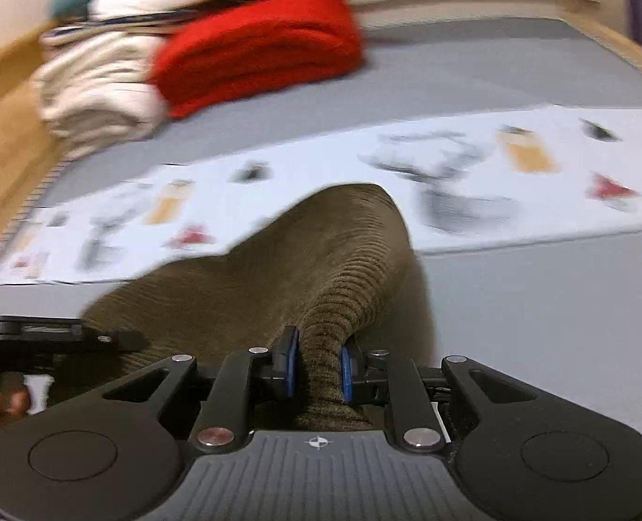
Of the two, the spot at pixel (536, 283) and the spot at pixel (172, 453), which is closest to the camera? the spot at pixel (172, 453)
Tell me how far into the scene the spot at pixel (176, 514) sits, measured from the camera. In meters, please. about 0.038 m
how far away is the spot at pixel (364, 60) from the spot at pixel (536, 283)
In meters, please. about 0.828 m
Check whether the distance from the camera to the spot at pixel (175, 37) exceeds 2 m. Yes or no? no
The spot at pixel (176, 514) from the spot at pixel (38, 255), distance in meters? about 0.975 m
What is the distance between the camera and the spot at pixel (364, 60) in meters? about 0.878 m
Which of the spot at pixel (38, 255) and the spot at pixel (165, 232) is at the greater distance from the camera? the spot at pixel (38, 255)
